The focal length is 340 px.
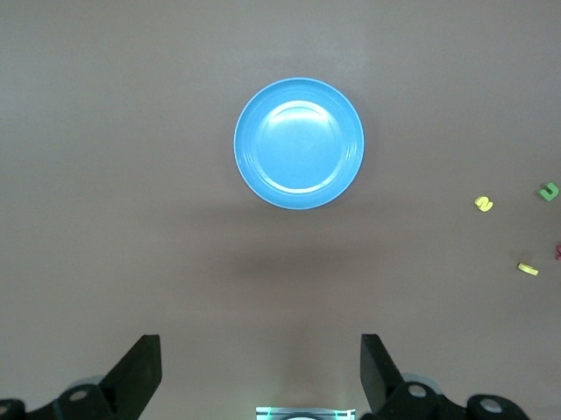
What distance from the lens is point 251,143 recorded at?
52.8cm

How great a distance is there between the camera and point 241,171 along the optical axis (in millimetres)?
525

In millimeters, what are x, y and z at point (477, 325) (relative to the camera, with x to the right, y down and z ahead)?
(345, 200, 600)

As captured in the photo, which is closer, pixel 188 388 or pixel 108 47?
pixel 108 47

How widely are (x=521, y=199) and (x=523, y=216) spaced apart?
0.094ft

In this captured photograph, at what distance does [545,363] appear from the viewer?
2.008 feet

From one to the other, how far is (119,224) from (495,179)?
0.625 m

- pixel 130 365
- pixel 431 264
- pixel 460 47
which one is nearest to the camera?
pixel 130 365

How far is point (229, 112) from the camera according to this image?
0.529 meters

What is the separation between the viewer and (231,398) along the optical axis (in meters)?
0.656

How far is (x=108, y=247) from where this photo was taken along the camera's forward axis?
1.939 feet

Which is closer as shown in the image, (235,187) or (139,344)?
(139,344)

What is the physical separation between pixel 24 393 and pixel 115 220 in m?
0.424

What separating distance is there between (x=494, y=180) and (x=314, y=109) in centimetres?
31.0

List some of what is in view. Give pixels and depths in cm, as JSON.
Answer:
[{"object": "blue plate", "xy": [299, 144], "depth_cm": 53.2}]

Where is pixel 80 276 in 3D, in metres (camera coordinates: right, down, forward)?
(-0.365, 0.112, 0.606)

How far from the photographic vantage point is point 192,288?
0.603 metres

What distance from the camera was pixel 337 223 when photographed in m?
0.565
